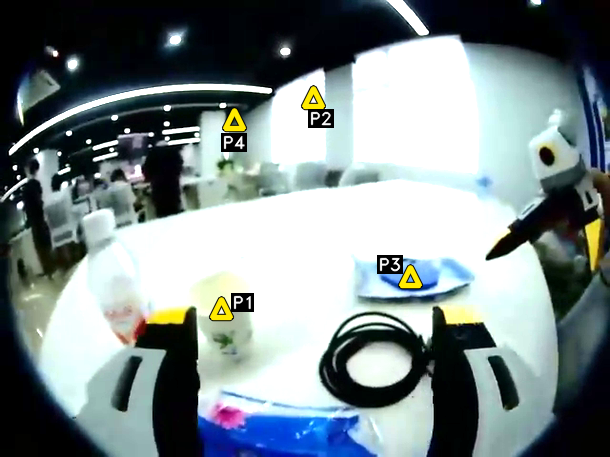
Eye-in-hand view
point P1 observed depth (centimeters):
14.8
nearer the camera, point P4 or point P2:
point P2
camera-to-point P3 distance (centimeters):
29.8
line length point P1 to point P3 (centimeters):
28.1
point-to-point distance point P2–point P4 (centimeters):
388.7
